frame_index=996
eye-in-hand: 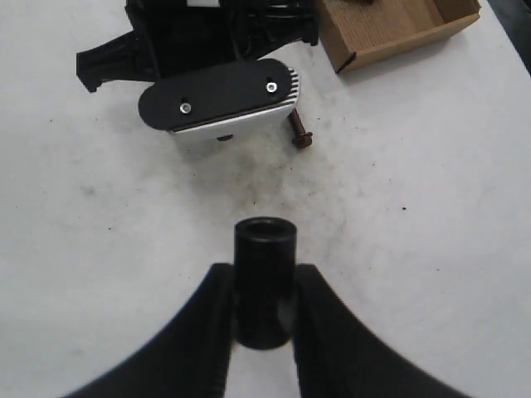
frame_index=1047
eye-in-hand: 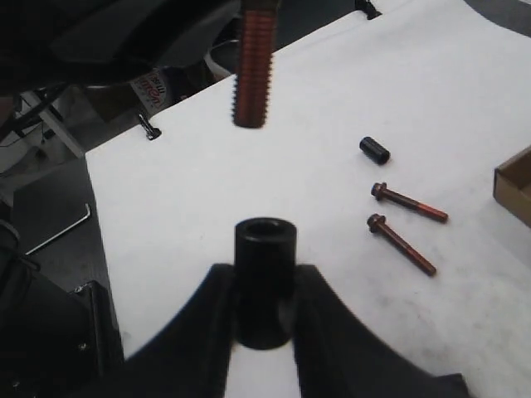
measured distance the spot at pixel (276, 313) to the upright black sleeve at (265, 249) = 18 millimetres.
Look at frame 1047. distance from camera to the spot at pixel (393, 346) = 324 millimetres.
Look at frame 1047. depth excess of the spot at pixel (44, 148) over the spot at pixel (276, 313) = 2227 millimetres.
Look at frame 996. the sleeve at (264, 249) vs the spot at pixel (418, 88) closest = The sleeve at (264, 249).
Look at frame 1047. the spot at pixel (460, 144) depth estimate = 437 millimetres.
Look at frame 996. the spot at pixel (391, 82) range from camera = 414 millimetres.
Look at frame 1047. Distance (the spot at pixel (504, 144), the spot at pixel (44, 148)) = 2445 millimetres.
